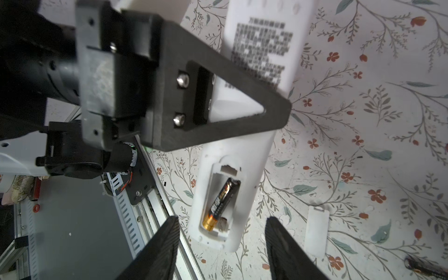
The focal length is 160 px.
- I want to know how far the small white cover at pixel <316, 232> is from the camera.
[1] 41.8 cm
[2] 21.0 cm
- 2
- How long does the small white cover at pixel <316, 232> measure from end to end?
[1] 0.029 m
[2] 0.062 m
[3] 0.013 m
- 2
